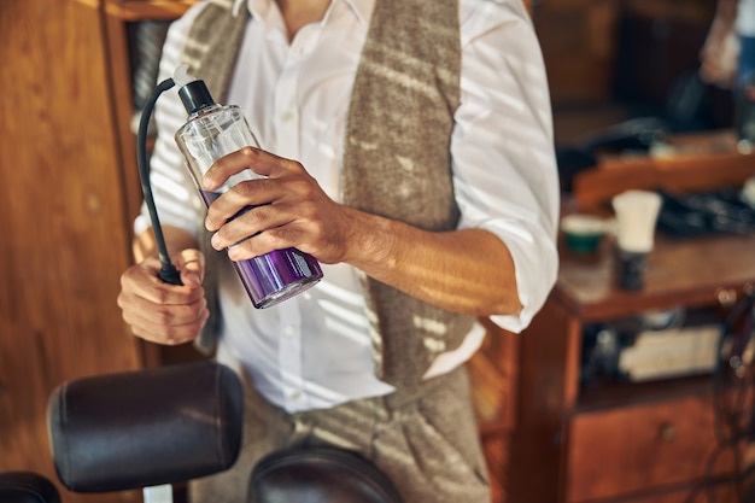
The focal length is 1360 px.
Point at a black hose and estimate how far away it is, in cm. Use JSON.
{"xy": [146, 185], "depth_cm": 115.8}
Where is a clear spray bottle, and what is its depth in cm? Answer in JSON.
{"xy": [200, 156], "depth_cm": 108.3}
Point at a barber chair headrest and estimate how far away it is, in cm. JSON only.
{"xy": [146, 426], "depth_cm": 126.3}
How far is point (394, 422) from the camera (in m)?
1.373
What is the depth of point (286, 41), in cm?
132.3
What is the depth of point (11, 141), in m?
1.648
